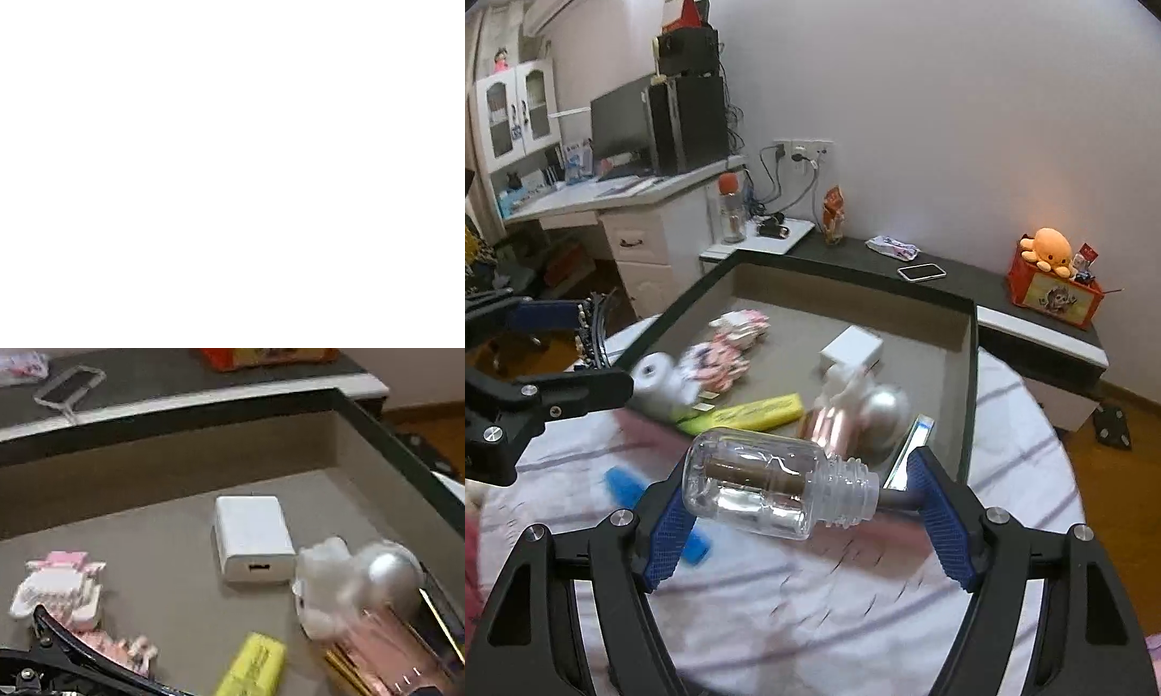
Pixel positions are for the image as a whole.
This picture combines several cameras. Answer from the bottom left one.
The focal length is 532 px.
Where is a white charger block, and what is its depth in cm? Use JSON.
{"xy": [254, 539], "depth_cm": 29.7}
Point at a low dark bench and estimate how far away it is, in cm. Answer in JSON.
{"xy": [131, 377], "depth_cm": 110.9}
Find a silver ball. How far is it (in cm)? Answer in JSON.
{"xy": [393, 577], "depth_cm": 25.9}
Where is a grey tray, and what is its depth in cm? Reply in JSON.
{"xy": [131, 450], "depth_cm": 32.9}
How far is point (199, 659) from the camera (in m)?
0.266
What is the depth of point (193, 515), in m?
0.343
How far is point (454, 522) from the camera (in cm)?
29.2
